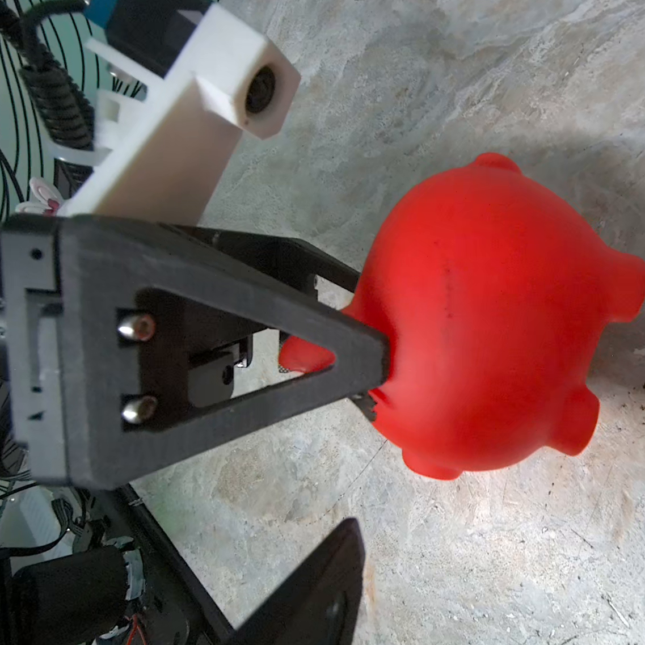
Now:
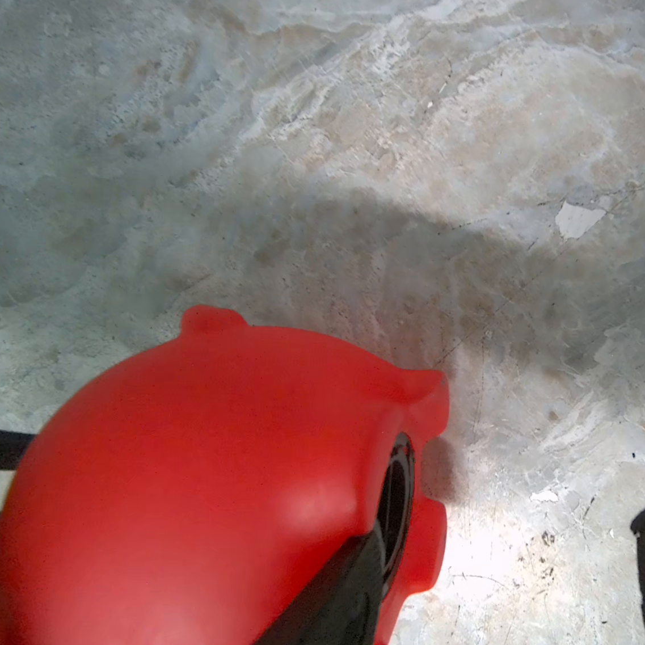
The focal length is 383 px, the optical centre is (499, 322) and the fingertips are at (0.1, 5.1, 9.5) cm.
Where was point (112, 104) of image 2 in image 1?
[380, 116]
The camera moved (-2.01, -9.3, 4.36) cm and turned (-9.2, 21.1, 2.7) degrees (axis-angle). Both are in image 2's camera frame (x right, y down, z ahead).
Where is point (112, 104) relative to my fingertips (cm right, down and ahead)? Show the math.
Same point in image 1: (380, 116)
Lens distortion: small, but non-square pixels can throw off triangulation
Depth ~ 17.5 cm
Right of the camera ~ -17.8 cm
Down from the camera ~ -9.3 cm
From the fingertips = (right, down, depth) - fingertips = (-17.8, -9.3, 17.5) - (0.1, 5.1, 9.5) = (-17.9, -14.4, 8.0) cm
Is that point where the fingertips would close? no
